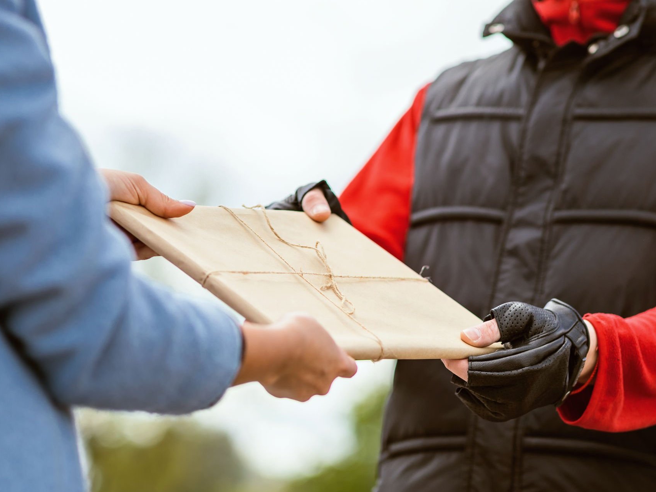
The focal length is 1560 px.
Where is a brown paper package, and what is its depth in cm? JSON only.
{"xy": [309, 278], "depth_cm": 127.7}
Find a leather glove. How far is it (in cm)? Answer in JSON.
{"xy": [526, 361], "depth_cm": 129.1}
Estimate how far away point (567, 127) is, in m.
1.550
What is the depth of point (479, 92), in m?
1.628
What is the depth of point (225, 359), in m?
1.037
